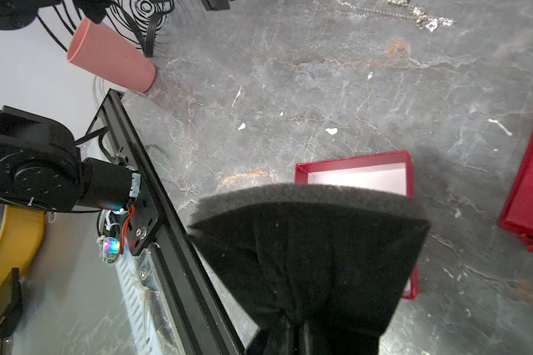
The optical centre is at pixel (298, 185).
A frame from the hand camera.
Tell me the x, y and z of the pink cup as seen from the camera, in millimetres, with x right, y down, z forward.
[-296, -189, 361]
